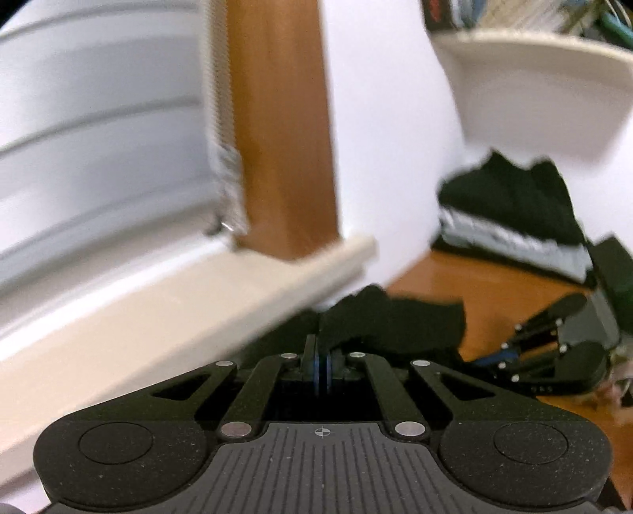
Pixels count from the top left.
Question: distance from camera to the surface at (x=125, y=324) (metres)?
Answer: 0.221

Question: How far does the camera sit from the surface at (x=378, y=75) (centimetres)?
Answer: 33.0

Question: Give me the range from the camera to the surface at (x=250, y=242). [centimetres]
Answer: 33.1

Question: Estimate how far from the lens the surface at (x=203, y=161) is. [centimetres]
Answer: 26.3

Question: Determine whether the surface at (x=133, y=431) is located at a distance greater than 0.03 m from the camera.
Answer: Yes.

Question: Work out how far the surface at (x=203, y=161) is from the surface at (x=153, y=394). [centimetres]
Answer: 25.2

